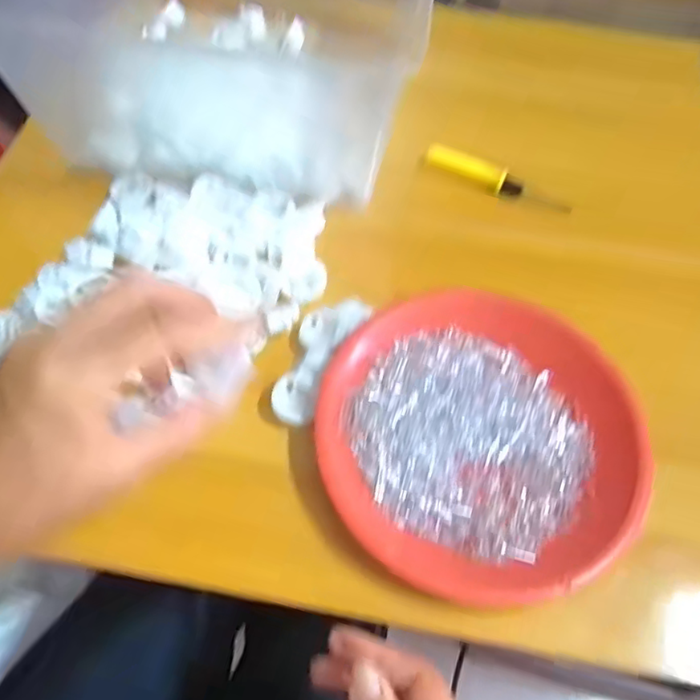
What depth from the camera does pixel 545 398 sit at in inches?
15.00

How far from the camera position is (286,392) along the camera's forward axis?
38.0cm

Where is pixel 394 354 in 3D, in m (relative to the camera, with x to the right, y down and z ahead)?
(0.029, 0.003, 0.387)

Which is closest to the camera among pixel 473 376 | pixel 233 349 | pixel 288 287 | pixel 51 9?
pixel 233 349

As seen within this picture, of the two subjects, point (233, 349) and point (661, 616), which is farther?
point (661, 616)

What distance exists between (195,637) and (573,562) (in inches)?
10.42

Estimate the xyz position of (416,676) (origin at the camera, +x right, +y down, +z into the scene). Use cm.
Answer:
(3.1, 15.1, 27.7)

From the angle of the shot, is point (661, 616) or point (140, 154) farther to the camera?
point (140, 154)

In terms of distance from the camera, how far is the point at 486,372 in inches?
15.15

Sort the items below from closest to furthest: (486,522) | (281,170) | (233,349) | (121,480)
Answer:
(121,480) → (233,349) → (486,522) → (281,170)

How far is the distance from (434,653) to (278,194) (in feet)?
1.563

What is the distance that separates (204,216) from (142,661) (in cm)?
31.5

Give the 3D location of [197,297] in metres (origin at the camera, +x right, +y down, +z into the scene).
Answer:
(-0.064, -0.022, 0.250)

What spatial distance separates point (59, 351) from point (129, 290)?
3.6 cm

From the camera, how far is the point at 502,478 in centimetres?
35.9

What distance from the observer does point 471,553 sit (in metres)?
0.335

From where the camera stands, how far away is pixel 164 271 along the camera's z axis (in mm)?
414

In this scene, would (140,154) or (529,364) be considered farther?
(140,154)

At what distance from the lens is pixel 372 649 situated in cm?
28.8

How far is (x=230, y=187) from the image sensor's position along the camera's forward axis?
1.499ft

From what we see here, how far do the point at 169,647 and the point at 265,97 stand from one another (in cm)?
42.3

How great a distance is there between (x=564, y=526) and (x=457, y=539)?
62 millimetres

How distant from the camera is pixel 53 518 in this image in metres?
0.227
